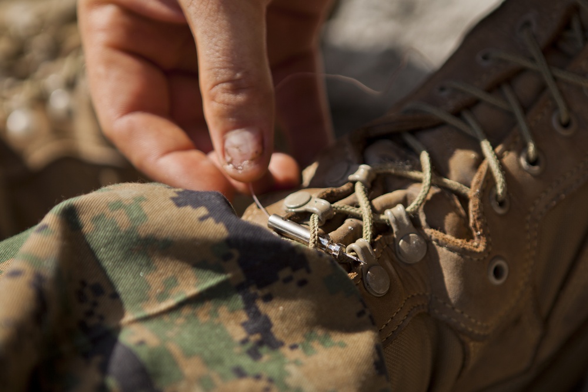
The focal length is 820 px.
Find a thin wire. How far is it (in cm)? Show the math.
Location: (257, 200)
Edge pixels: (249, 184), (268, 217)
Size in pixels = √((268 - 249)² + (217 - 184)²) = 38 px
Actual size ≈ 1.3 cm
Distance = focal length × actual size / size in pixels = 820 × 1.3 / 38 = 28.1 cm
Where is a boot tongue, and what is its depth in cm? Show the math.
Location: (461, 145)
Edge pixels: (404, 203), (563, 37)
Size in pixels = √((563 - 404)² + (203 - 37)²) = 230 px
Actual size ≈ 8.4 cm
Distance = focal length × actual size / size in pixels = 820 × 8.4 / 230 = 29.9 cm
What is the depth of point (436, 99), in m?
0.320
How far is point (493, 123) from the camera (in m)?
0.308
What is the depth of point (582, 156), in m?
0.299
